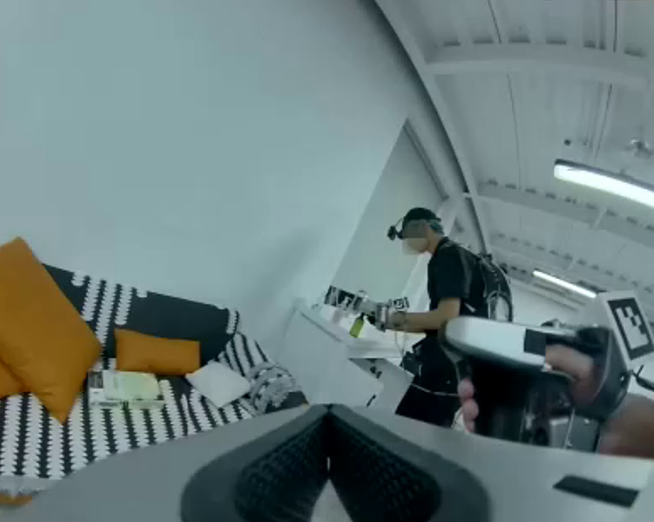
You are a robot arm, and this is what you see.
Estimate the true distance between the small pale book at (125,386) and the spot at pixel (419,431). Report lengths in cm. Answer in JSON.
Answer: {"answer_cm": 100}
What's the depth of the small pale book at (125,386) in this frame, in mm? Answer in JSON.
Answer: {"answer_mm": 676}
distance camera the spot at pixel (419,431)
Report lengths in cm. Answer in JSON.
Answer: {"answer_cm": 8}
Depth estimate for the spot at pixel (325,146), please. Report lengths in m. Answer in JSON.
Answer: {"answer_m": 1.45}
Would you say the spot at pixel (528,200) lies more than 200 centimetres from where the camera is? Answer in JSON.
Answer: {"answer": true}
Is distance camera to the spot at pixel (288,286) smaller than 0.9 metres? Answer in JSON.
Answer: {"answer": false}
